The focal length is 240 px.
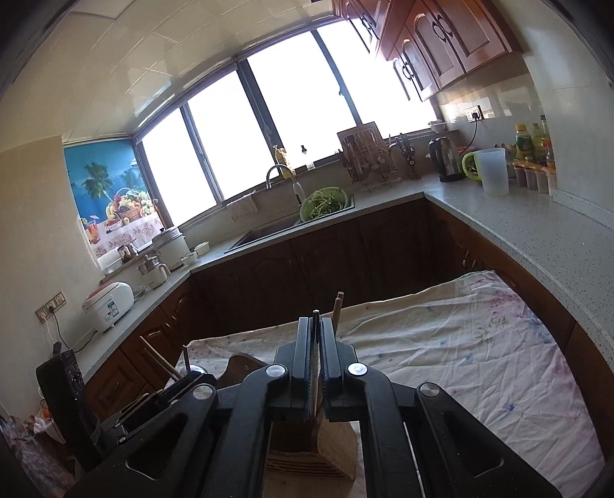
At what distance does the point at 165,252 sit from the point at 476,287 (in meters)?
1.83

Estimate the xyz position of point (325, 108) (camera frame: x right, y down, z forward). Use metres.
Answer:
(0.105, -1.167, 1.515)

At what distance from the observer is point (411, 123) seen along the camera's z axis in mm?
1435

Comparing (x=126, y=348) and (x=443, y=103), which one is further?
(x=443, y=103)

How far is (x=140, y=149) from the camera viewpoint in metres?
1.75

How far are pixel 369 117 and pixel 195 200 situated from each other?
167.1 cm

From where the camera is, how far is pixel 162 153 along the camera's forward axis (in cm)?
180.4

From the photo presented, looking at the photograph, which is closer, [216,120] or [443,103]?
[443,103]

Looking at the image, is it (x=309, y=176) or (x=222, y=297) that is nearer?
(x=222, y=297)

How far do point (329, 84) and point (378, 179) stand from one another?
2.918ft

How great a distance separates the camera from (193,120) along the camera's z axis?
65.52 inches

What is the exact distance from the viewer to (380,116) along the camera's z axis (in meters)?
1.47

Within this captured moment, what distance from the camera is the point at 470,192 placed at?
2.391 ft

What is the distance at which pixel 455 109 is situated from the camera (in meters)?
1.13

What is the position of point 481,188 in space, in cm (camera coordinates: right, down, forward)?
(67.3, -29.7, 72.8)

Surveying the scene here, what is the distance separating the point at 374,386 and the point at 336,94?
1921mm

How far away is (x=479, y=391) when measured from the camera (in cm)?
21.7

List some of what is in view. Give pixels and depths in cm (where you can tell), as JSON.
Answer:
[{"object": "kitchen counter", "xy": [518, 230]}, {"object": "thin dark utensil", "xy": [315, 326], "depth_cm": 11.9}, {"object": "rice cooker", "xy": [109, 307]}, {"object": "holder", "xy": [330, 448], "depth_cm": 15.7}]
